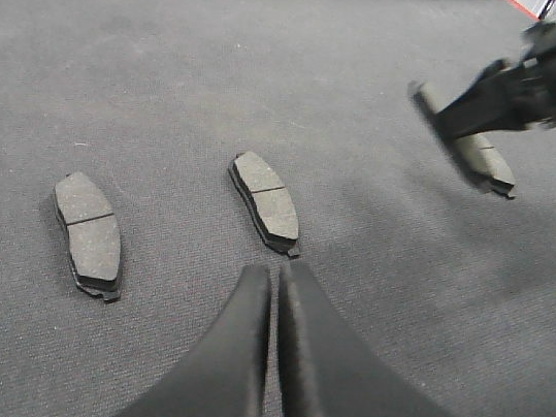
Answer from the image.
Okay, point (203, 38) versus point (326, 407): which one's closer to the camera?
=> Closer: point (326, 407)
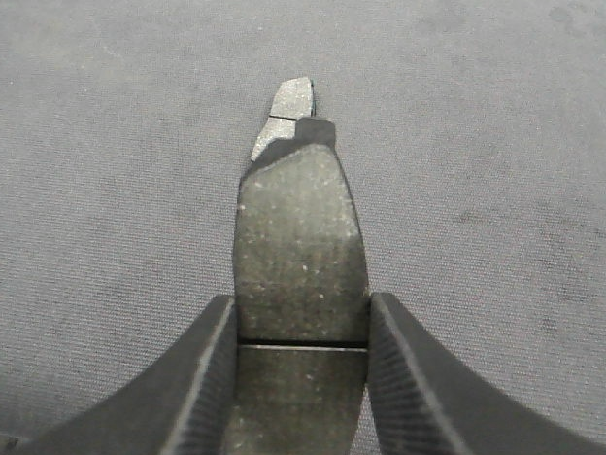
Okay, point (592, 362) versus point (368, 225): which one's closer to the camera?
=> Closer: point (592, 362)
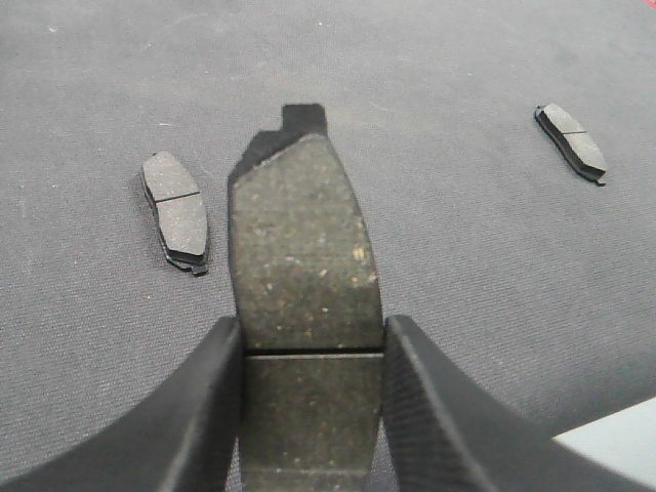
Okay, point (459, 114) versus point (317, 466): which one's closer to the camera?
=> Closer: point (317, 466)
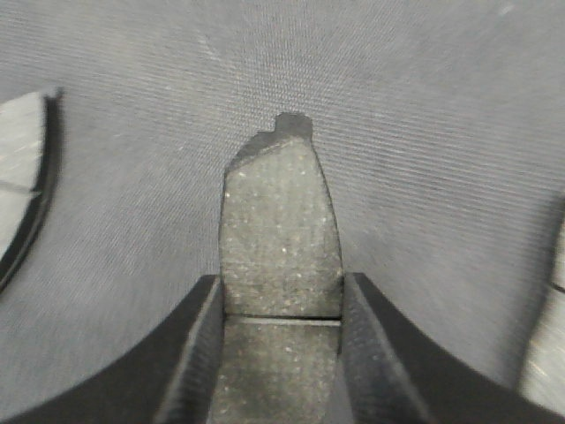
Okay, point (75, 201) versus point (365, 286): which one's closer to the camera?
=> Closer: point (365, 286)
